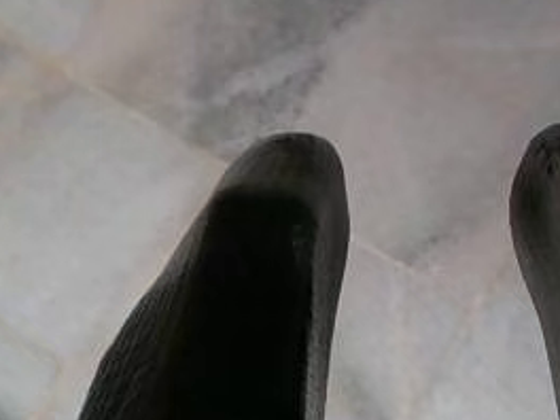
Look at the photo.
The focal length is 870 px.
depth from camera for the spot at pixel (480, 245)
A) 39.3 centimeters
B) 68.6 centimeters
B) 68.6 centimeters
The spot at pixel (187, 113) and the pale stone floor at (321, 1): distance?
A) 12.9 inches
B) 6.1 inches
B) 6.1 inches
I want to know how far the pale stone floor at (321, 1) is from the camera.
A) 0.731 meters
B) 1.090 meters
A) 0.731 meters
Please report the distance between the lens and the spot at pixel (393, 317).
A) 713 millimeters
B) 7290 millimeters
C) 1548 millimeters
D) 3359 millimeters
A) 713 millimeters
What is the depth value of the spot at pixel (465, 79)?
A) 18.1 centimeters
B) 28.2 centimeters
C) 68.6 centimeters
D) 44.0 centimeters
C) 68.6 centimeters
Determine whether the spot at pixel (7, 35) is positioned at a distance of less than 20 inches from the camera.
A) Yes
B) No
B) No
